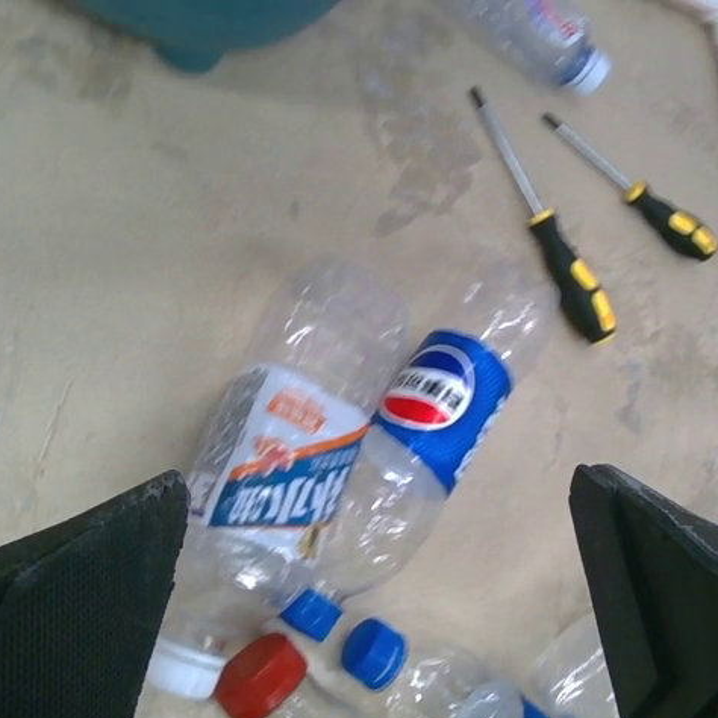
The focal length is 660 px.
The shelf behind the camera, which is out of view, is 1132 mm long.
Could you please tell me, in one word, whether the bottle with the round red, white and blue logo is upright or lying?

Lying

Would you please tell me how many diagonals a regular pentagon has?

Five diagonals

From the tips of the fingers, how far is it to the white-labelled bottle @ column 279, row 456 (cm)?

13.5 centimeters

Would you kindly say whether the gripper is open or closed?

The gripper is open, with its two jaws well apart.

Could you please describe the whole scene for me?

Several clear plastic bottles, some with colourful labels and blue, red or white caps, are on a beige, stained surface. Two screwdrivers with black and yellow handles are at the upper right, and part of a teal object shows at the top. Two dark gripper jaws come in from the left and right edges.

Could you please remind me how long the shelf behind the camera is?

The shelf behind the camera is 1132 mm long.

